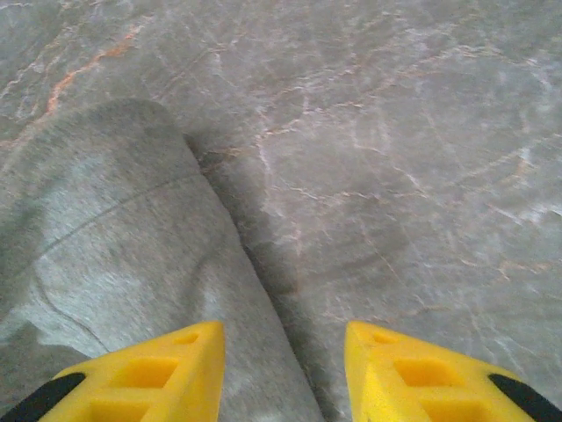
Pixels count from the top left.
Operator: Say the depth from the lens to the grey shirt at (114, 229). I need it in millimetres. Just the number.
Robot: 150
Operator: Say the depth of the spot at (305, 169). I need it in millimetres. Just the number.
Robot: 197
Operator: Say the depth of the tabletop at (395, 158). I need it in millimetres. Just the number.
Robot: 185
